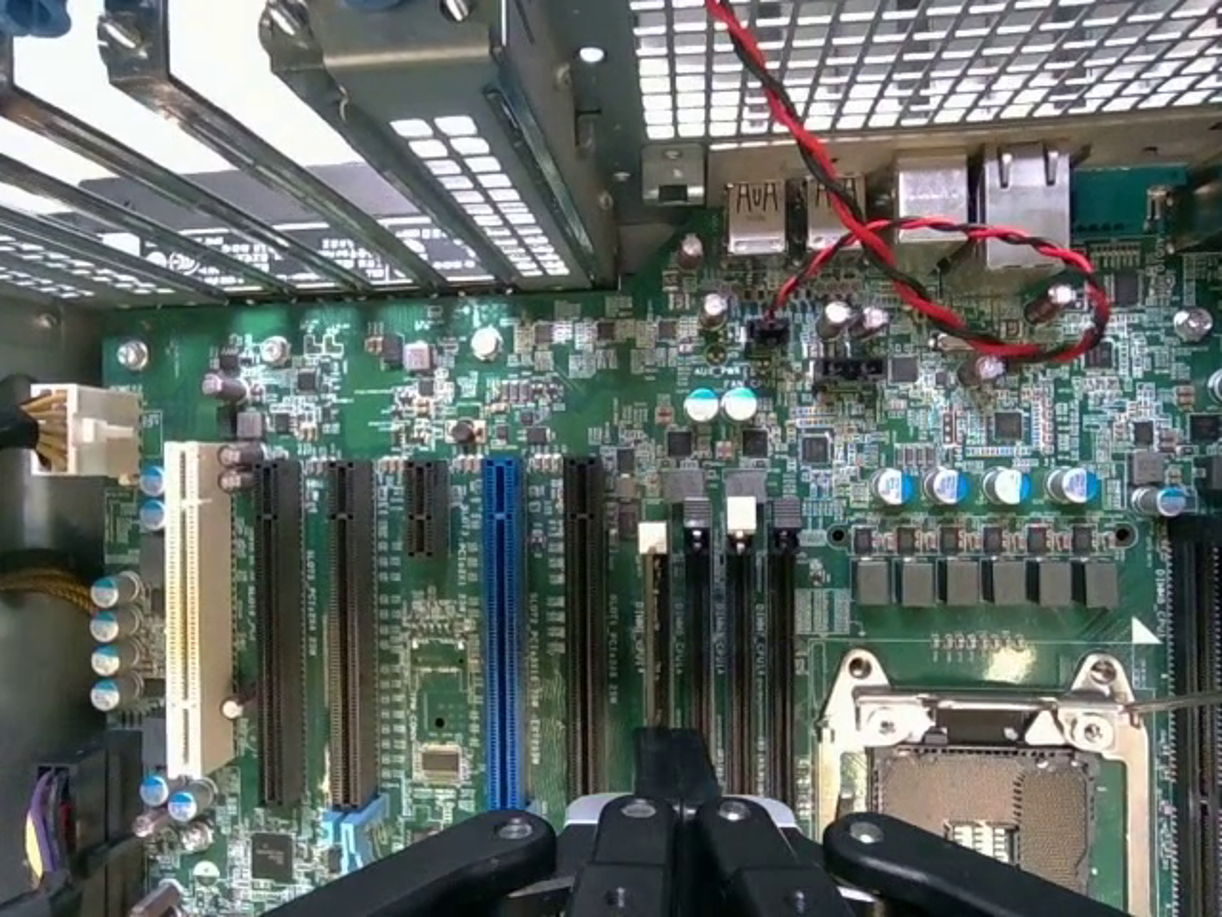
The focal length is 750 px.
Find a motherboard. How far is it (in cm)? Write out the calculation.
Position in the image: (443, 545)
Endpoints: (108, 541), (1171, 543)
Span in pixels = sqrt((1171 - 108)**2 + (543 - 541)**2) = 1063 px
Actual span ~ 27.6 cm
Depth = focal length * actual span / span in pixels = 750 * 27.6 / 1063 = 19.5 cm
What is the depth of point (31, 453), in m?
0.192
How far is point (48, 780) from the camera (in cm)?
18.2
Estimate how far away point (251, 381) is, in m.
0.204
